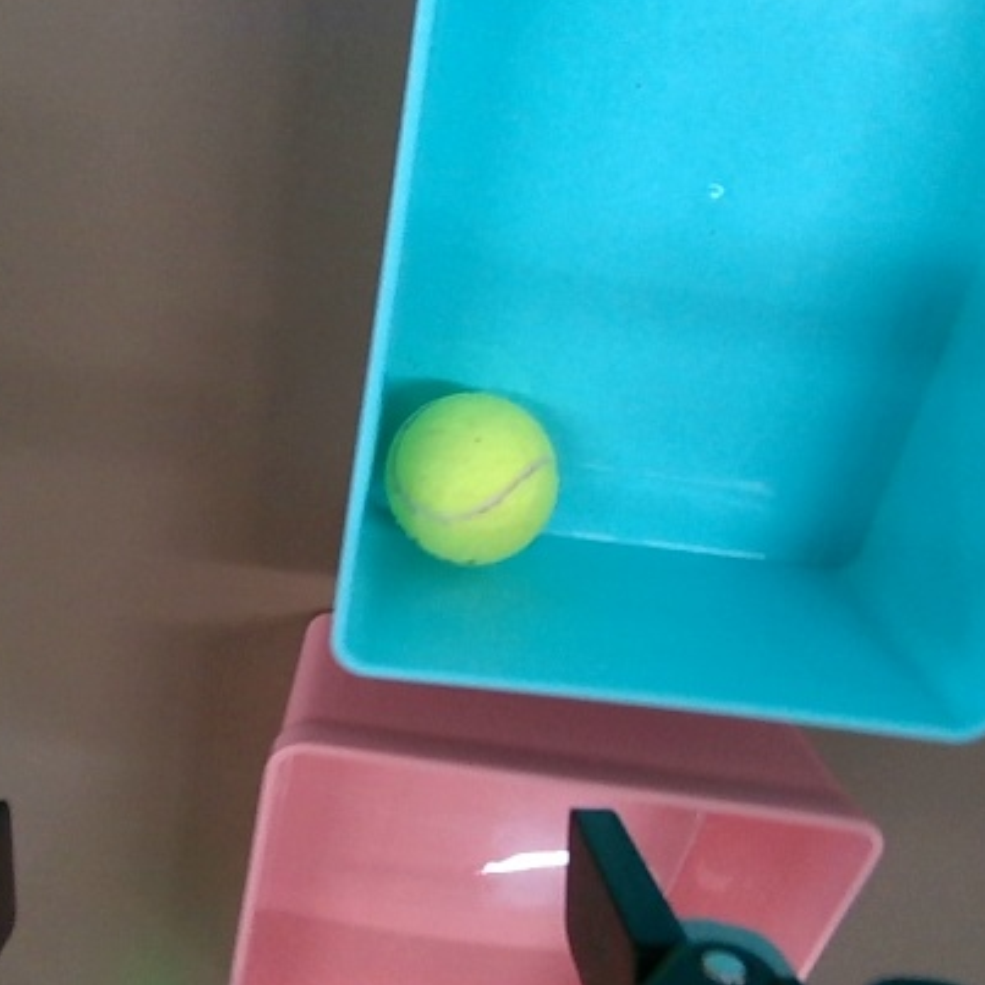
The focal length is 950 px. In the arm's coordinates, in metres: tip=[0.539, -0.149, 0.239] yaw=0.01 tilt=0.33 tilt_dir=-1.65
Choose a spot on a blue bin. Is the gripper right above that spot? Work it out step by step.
Blue bin: at (722, 604)
Going straight down, the gripper lands at: (343, 376)
Offset right in the image ≈ 0.154 m
Offset up in the image ≈ -0.089 m
Image right, in the arm's axes = (cos(yaw), sin(yaw)) = (cos(0.01), sin(0.01)) = (1.000, 0.010)
Image up, in the arm's axes = (-sin(yaw), cos(yaw)) = (-0.010, 1.000)
Move = offset right * image right + offset up * image up = 0.154 * (1.000, 0.010) + (-0.089) * (-0.010, 1.000) = (0.155, -0.087) m
Goal = tip + move = (0.539, -0.149) + (0.155, -0.087) = (0.694, -0.236) m
Length of the move = sqrt(0.155^2 + (-0.087)^2) = 0.178 m
Lined up (within 0.02 m)? 0.178 >= 0.02, so no
